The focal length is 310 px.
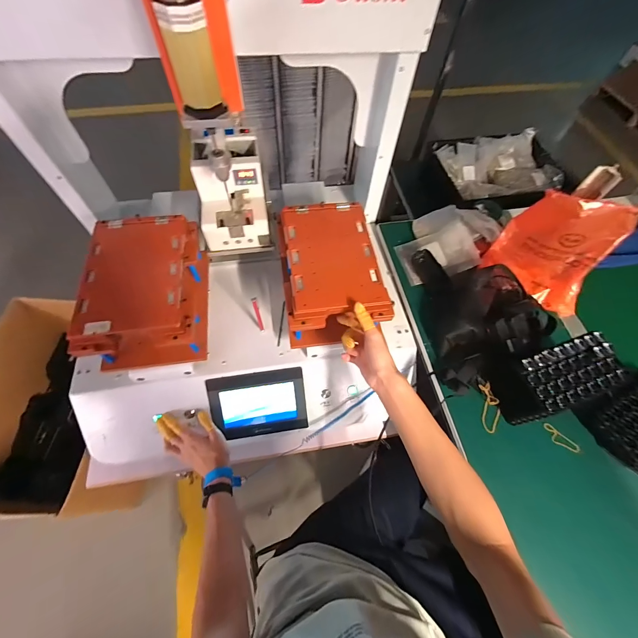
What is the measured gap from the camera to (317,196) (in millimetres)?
865

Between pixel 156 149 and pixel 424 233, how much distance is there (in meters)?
0.792

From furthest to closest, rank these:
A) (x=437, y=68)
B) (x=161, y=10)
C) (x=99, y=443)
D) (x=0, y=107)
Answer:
(x=437, y=68), (x=99, y=443), (x=0, y=107), (x=161, y=10)

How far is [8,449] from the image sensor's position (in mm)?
954

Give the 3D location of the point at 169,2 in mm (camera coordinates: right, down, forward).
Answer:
(-154, -326, 318)

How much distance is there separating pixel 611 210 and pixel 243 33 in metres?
0.677

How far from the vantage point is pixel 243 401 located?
0.853 meters

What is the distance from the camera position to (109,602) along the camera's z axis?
1.049 metres

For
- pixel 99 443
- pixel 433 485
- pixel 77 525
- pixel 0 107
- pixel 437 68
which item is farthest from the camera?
pixel 437 68

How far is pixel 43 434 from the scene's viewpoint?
976 mm

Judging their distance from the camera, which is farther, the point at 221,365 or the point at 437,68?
the point at 437,68

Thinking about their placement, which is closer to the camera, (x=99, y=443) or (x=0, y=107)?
(x=0, y=107)

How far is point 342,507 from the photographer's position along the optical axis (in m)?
0.615

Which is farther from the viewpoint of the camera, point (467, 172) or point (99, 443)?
point (467, 172)

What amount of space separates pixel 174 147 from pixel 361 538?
1.100 meters

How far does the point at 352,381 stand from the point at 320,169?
120.9 centimetres

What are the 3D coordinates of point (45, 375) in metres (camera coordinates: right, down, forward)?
(-0.981, 0.202, 1.107)

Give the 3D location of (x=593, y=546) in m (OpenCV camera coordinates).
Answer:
(0.479, 0.396, 0.537)

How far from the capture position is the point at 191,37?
36.5 centimetres

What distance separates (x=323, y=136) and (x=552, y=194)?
3.481 feet

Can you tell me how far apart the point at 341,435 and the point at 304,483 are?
50.7 cm

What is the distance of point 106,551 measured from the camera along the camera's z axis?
3.551 feet

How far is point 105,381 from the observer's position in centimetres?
62.5
